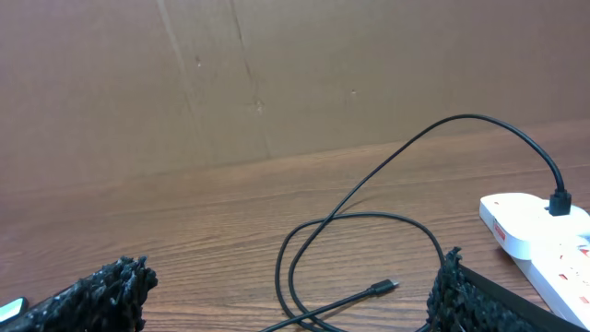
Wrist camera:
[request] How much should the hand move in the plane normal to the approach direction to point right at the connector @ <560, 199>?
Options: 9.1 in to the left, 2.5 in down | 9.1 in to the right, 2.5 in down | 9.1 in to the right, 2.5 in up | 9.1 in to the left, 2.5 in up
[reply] 9.1 in to the right, 2.5 in down
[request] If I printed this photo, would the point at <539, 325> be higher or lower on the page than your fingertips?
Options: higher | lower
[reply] lower
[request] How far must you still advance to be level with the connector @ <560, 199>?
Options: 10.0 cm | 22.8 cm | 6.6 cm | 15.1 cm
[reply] 15.1 cm
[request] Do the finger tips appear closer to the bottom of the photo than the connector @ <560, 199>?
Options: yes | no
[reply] yes
